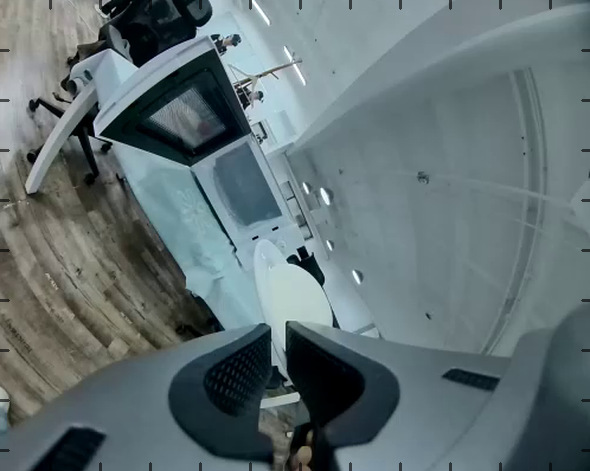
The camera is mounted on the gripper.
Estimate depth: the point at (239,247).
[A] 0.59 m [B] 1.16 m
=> A
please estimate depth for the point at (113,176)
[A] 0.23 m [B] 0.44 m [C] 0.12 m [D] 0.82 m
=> D
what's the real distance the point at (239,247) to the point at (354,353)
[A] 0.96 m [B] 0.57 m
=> B
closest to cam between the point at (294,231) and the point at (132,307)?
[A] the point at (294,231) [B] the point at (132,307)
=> A
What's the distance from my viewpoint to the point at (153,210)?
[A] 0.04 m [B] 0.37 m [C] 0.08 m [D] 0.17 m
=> B
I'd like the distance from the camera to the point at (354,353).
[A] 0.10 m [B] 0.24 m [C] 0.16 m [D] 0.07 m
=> D
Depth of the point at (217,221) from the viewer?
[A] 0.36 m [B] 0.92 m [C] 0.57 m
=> C
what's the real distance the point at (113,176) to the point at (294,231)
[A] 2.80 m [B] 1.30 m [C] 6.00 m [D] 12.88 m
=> B
